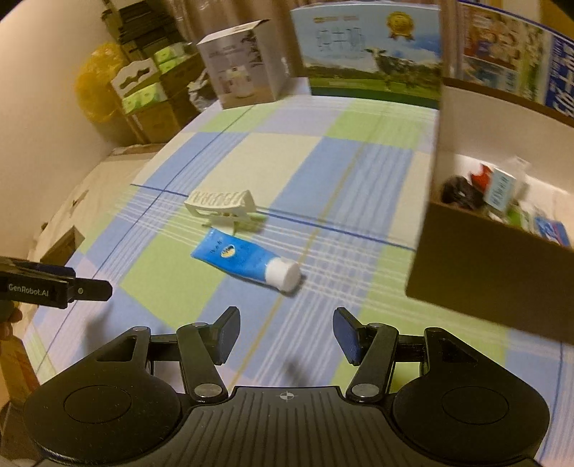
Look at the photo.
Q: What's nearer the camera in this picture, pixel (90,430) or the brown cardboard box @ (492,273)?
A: pixel (90,430)
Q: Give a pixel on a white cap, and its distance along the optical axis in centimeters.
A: (283,274), 24 cm
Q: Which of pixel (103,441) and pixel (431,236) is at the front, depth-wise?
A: pixel (103,441)
